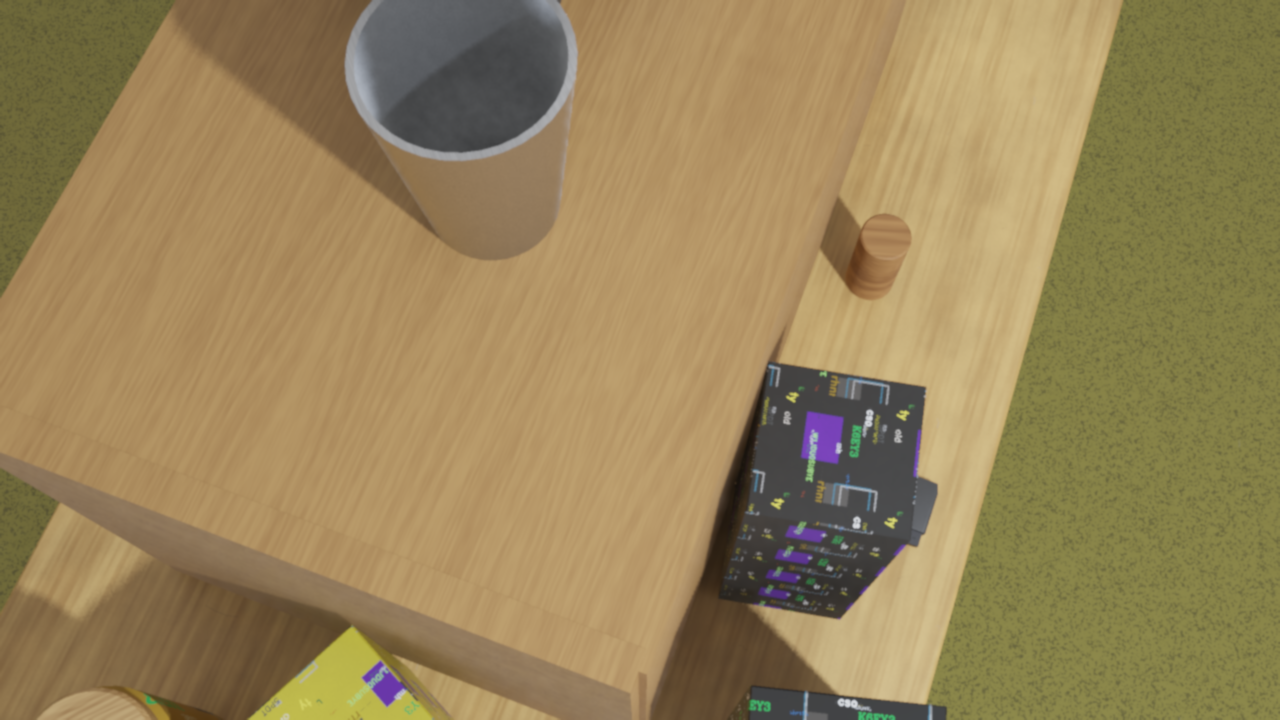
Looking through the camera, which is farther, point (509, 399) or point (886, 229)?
point (886, 229)

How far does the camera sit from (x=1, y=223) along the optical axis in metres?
1.92

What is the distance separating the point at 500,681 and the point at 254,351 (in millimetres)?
229

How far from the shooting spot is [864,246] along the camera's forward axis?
2.612 feet

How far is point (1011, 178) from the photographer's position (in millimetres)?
884

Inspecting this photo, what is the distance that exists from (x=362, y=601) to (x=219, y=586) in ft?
0.95

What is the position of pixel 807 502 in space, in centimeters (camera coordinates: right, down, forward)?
(7.4, 6.3, 58.1)

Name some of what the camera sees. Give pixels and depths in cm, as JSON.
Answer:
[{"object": "cylinder", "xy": [878, 256], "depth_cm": 79.3}, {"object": "box", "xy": [822, 489], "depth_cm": 58.3}]

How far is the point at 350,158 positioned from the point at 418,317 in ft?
0.26

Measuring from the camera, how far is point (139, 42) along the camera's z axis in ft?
6.66

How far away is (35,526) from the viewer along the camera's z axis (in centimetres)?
176.4

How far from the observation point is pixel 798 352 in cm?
84.1

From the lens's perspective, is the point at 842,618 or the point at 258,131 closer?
the point at 258,131

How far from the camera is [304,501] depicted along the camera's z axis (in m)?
0.50

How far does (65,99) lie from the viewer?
1.99 m

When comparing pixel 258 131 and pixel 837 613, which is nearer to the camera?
pixel 258 131

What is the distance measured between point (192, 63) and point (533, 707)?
39.8 centimetres

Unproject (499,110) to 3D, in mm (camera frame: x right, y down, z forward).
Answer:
(-57, -102, 533)
